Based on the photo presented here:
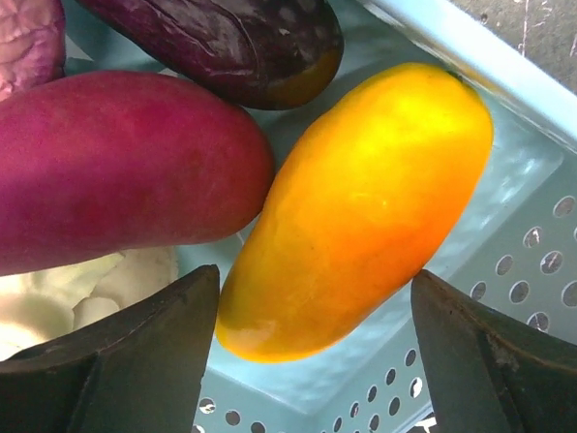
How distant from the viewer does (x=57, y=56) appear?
11.9cm

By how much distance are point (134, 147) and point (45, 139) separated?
1.9cm

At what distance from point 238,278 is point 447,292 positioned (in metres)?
0.065

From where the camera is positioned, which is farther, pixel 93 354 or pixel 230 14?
pixel 230 14

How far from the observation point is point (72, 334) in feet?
0.295

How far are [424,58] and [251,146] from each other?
0.222ft

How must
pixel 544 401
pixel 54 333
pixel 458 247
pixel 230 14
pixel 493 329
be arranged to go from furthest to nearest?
pixel 458 247 > pixel 54 333 > pixel 230 14 > pixel 493 329 > pixel 544 401

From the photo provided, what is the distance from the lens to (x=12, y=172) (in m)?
0.094

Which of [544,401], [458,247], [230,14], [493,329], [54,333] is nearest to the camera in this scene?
[544,401]

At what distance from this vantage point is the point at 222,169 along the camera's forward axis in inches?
4.89

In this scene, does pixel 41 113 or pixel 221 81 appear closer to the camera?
pixel 41 113

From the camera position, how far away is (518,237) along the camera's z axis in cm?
16.0

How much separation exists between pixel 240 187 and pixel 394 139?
0.049m

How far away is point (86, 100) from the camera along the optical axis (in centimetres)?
10.5

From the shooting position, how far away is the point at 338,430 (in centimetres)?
20.7

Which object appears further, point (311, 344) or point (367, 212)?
point (311, 344)

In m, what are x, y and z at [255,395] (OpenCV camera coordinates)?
(-0.018, 0.098, 0.228)

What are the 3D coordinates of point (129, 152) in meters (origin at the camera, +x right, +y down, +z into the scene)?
(-0.039, -0.016, 0.107)

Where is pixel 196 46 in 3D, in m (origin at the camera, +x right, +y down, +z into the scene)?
(-0.025, -0.046, 0.116)

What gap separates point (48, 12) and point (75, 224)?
0.057 meters

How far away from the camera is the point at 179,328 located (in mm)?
110

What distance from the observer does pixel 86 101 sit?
105mm

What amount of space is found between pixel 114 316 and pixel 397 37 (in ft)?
0.397
